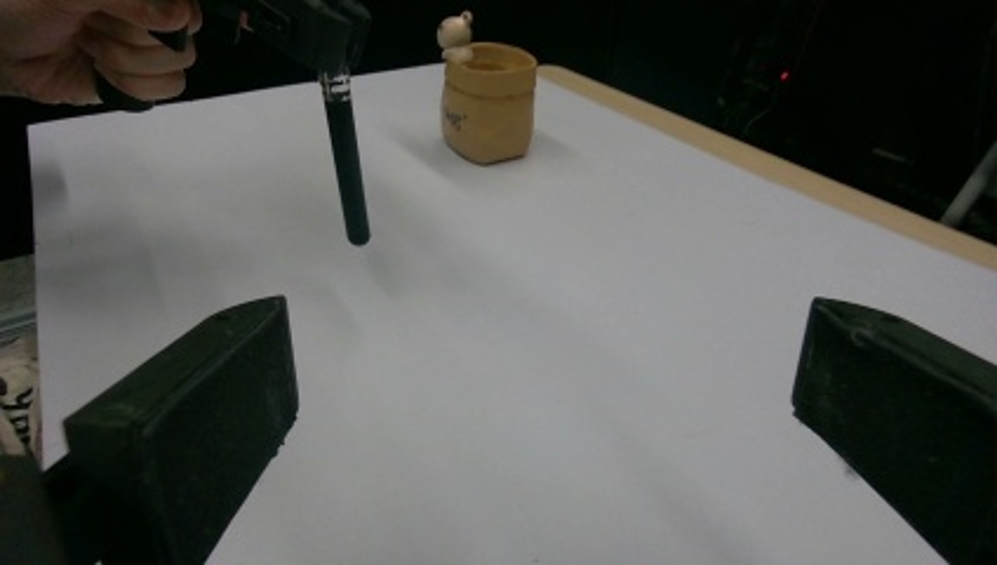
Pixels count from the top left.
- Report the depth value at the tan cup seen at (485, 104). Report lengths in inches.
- about 15.5 in
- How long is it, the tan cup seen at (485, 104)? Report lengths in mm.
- about 104 mm
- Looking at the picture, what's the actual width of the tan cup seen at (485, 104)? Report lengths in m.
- about 0.072 m
